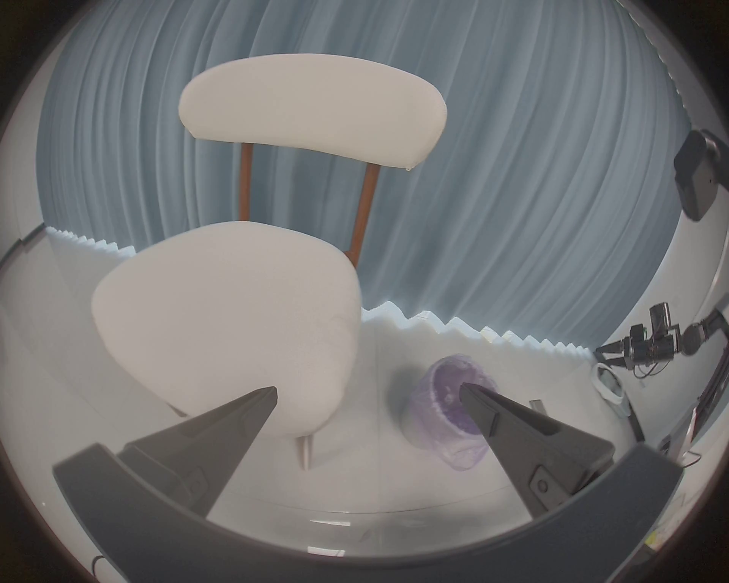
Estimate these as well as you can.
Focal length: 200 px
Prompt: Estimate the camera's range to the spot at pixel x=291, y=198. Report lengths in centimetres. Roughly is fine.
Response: 59

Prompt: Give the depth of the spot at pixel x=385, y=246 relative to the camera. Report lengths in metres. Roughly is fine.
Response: 0.71

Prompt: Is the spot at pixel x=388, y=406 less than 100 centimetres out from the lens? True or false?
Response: True.

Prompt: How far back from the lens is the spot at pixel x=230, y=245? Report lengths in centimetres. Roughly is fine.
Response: 30

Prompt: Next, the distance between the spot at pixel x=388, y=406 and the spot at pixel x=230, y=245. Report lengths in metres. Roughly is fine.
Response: 0.63

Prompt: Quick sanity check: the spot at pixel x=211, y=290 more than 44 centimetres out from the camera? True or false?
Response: False.

